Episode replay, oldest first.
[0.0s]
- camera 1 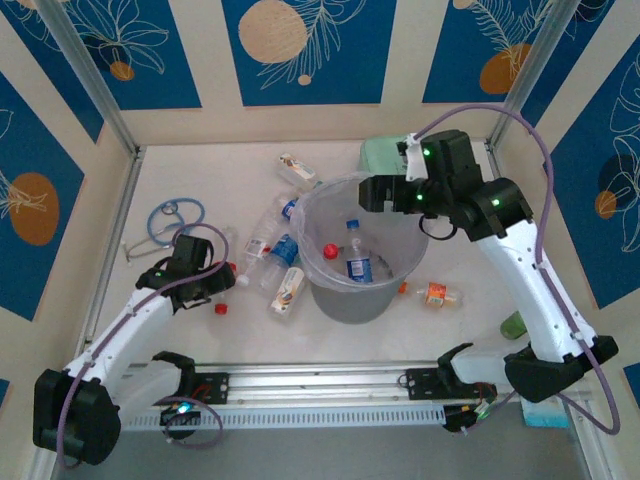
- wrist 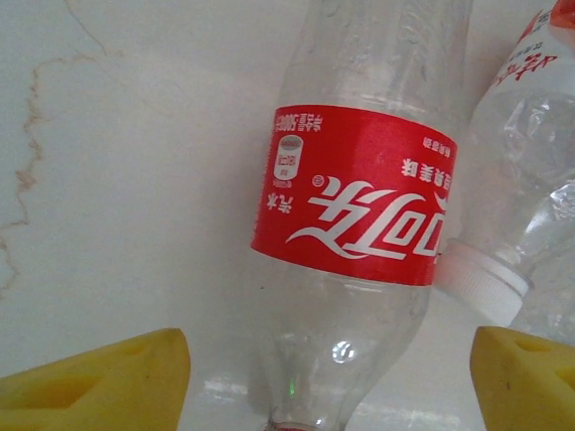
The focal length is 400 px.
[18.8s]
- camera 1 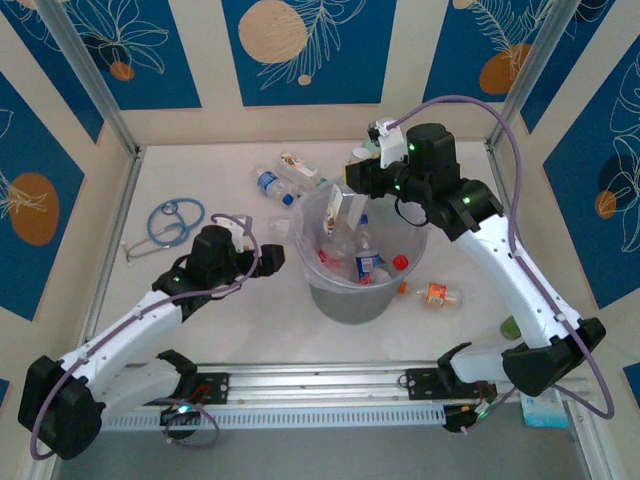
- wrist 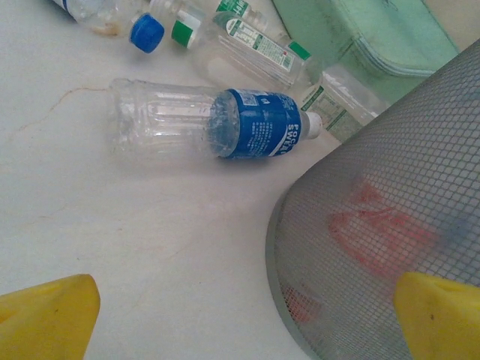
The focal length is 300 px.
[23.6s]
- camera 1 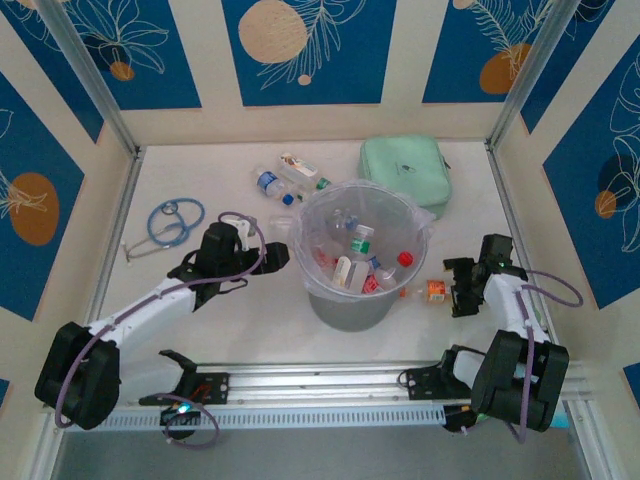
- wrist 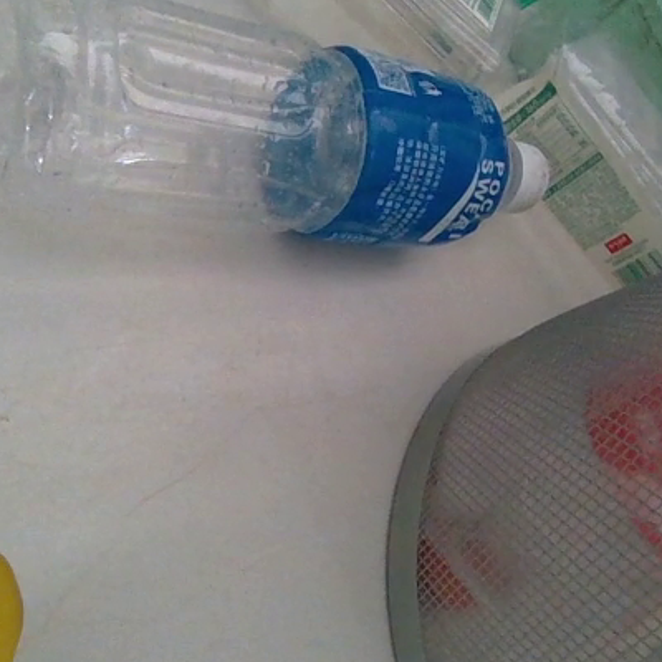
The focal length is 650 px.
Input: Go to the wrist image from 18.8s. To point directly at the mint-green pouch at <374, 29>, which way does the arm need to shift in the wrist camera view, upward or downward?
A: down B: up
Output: B: up
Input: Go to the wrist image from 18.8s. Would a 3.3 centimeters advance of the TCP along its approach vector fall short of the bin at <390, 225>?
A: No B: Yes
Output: B: Yes
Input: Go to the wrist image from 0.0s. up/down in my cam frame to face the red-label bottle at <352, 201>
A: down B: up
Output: B: up
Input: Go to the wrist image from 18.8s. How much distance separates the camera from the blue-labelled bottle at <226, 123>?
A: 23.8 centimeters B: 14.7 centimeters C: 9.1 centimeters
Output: A: 23.8 centimeters
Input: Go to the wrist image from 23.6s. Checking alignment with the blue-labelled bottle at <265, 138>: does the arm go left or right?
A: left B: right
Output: A: left
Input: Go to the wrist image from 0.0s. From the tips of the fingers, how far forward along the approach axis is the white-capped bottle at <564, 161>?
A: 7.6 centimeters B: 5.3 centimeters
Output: B: 5.3 centimeters
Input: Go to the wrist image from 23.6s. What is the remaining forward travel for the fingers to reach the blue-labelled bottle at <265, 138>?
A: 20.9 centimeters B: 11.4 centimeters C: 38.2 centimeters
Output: B: 11.4 centimeters
